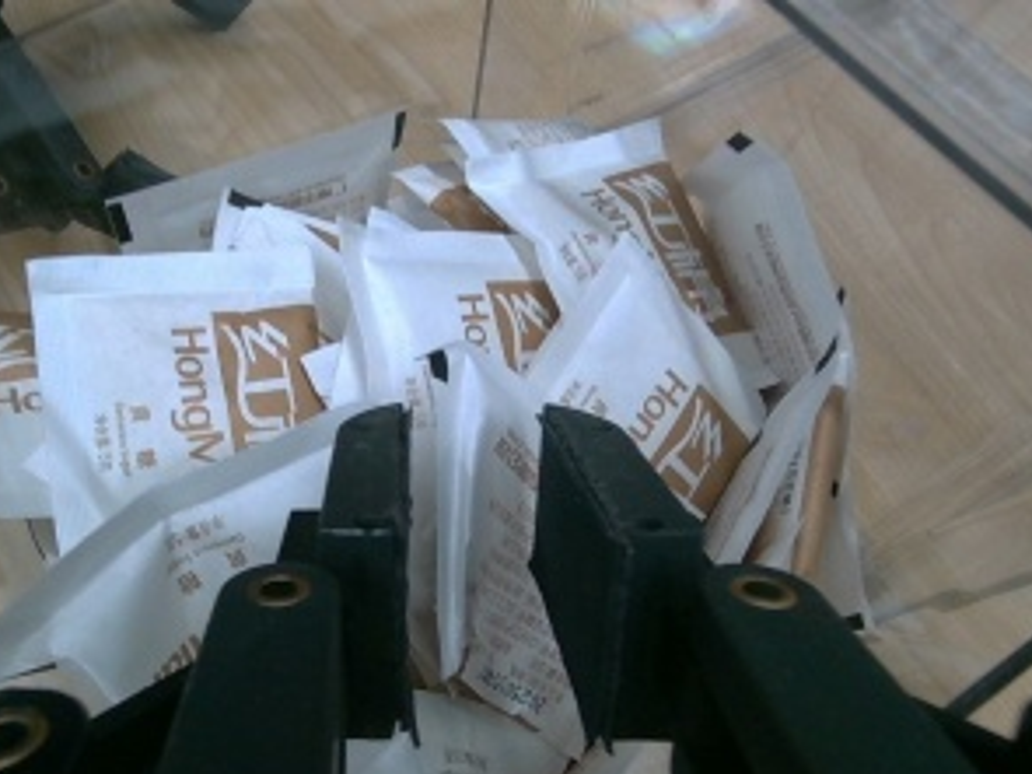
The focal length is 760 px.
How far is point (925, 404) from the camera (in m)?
0.20
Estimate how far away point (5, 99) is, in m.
0.14
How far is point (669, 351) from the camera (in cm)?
14.1
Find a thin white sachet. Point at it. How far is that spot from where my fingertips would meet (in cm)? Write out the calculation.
Where the fingertips would meet: at (468, 464), depth ≈ 11.2 cm
Thin white sachet: at (176, 330), depth ≈ 13.3 cm
Forward = object depth - fingertip depth = 13.3 - 11.2 = 2.1 cm
Right of the fingertips ≈ -4.9 cm
Down from the fingertips ≈ -2.2 cm
Straight-line distance = √(forward² + right² + down²) = √(2.1² + (-4.9)² + (-2.2)²) = 5.8 cm
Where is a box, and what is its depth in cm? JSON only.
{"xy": [967, 159], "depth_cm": 24.1}
